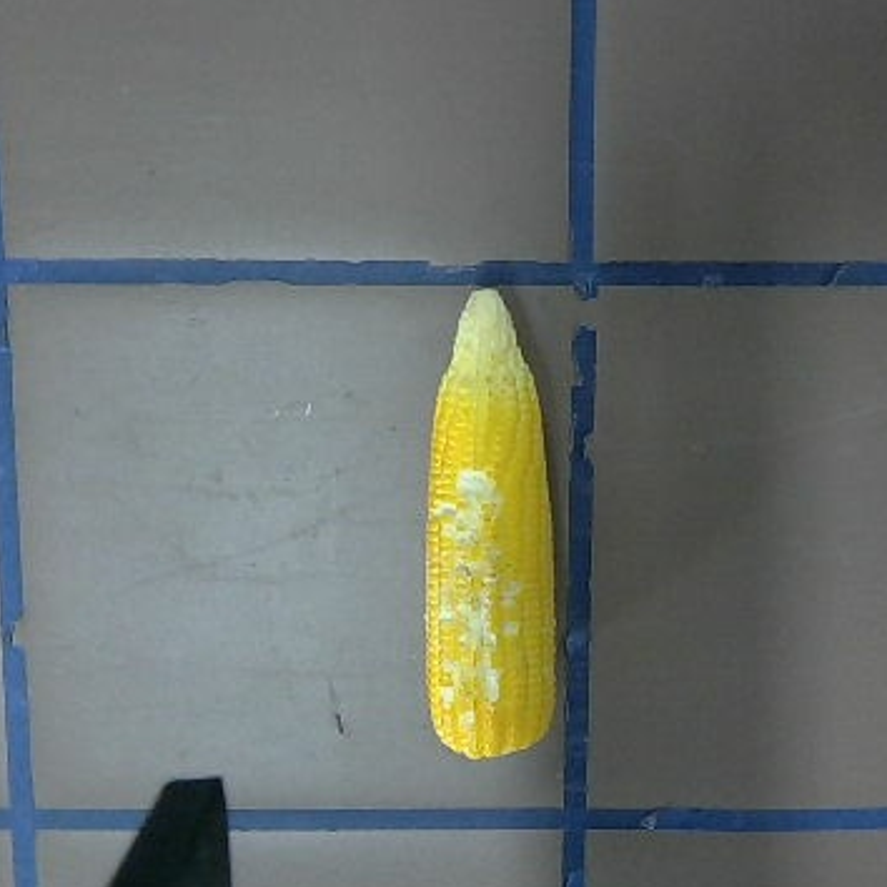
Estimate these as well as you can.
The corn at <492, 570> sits 28.7 centimeters from the gripper's fingertips.
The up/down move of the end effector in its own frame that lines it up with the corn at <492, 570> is 4.6 centimeters down.
